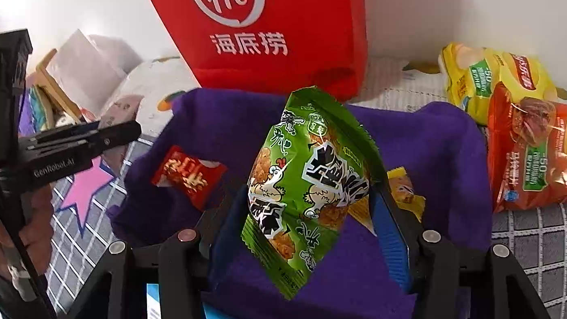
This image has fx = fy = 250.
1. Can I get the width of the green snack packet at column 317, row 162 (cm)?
I'd say 4.4 cm.
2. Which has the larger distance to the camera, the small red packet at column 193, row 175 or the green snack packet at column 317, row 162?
The small red packet lies farther out.
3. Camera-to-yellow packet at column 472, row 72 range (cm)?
Close to 22.3 cm.
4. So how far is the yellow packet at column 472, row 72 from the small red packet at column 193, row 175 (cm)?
Approximately 31.5 cm.
